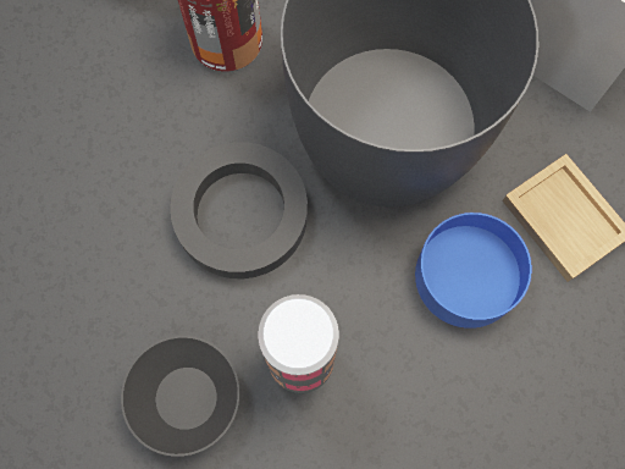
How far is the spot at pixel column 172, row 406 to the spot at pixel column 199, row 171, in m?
0.19

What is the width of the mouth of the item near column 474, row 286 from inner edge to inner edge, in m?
0.08

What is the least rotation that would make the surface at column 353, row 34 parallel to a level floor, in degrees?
80

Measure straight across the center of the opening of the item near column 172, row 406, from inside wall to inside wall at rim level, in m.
0.09

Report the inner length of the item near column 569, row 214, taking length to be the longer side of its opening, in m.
0.07

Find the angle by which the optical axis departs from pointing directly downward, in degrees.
17

